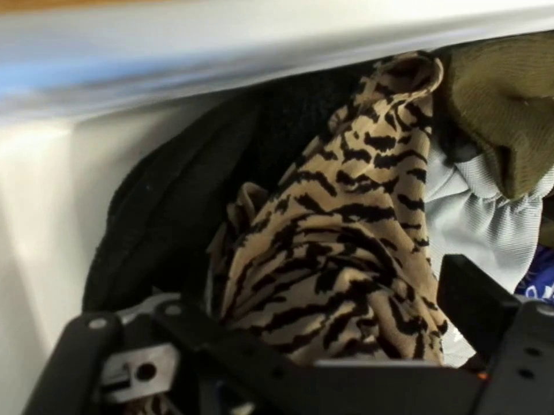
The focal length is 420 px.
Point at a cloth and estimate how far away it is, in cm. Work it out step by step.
Position in the image: (526, 82)
Edge pixels: (524, 35), (544, 174)
Span in pixels = sqrt((544 - 524)^2 + (174 - 35)^2) = 140 px
Real span: about 5.9 cm
Distance from the camera = focal length * real span / span in pixels = 420 * 5.9 / 140 = 17.7 cm
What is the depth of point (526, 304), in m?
0.119
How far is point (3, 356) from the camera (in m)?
0.167
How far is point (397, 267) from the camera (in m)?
0.166
